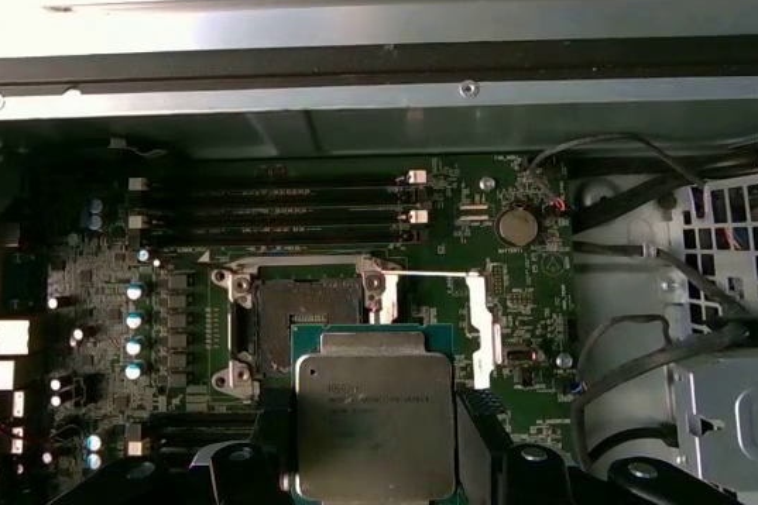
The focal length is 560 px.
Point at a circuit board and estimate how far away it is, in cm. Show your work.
Position in the image: (184, 275)
Opposite edges: (51, 328), (572, 290)
Apparent size = sqrt((572 - 51)^2 + (328 - 290)^2) = 522 px
True size ≈ 28.3 cm
Distance from the camera = focal length * true size / apparent size = 560 * 28.3 / 522 = 30.4 cm
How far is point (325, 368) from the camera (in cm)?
13.8
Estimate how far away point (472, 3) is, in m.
0.333
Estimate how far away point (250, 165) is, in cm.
31.1
